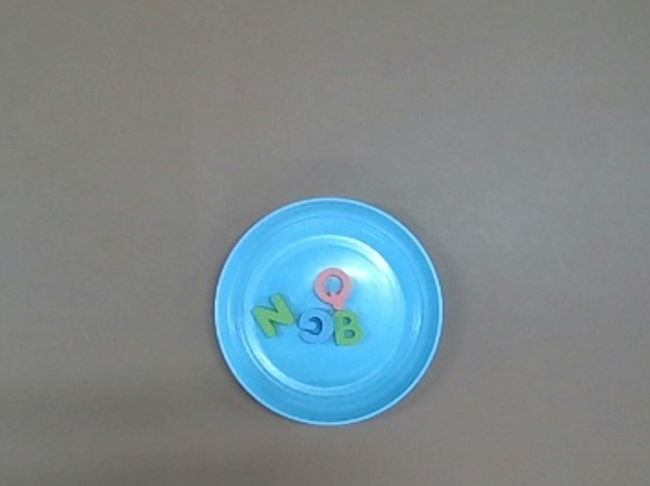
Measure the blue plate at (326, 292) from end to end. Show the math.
Actual size ≈ 19.7 cm
Endpoints: (328, 199), (328, 425)
Size in pixels = 425 - 199 = 226 px
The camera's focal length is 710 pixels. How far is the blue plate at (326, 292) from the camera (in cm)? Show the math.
Depth = focal length × actual size / size in pixels = 710 × 19.7 / 226 = 61.9 cm
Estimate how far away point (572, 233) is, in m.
0.628
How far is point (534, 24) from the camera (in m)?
0.618
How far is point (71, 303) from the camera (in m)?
0.637
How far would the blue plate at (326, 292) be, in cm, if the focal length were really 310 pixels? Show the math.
Depth = focal length × actual size / size in pixels = 310 × 19.7 / 226 = 27.0 cm
